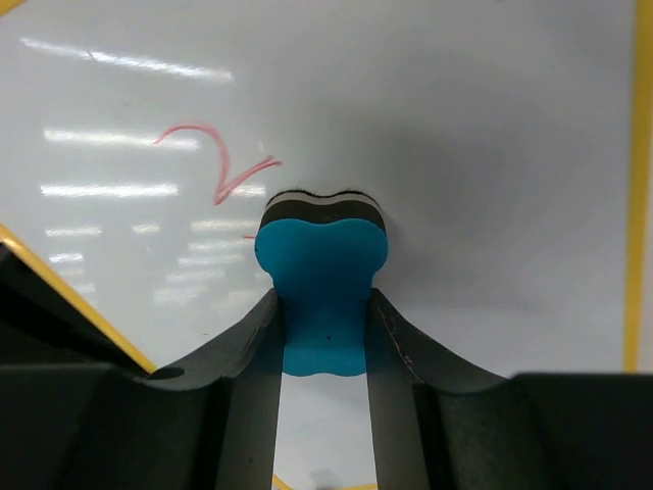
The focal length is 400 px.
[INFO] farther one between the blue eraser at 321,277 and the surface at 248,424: the blue eraser at 321,277
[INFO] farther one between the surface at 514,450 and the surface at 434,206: the surface at 434,206
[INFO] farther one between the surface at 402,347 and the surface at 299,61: the surface at 299,61
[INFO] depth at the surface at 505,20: 4.2 inches
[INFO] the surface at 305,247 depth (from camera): 4.8 inches
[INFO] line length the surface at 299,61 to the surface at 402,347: 3.5 inches
